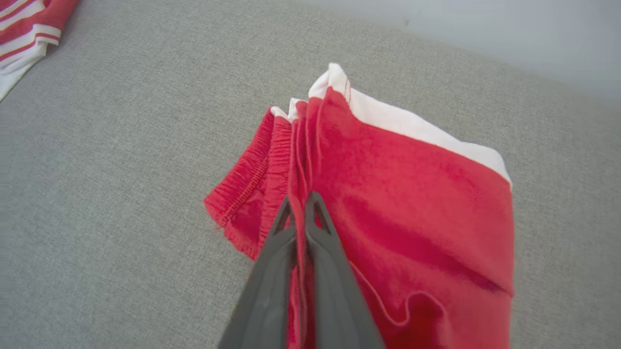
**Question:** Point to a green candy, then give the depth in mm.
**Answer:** I'd need a view that shows the green candy, and this one doesn't.

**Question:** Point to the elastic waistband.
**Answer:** (242, 189)

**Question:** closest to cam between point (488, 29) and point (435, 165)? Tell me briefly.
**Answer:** That's point (435, 165).

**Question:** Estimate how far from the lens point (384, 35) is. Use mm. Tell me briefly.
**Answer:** 223 mm, roughly.

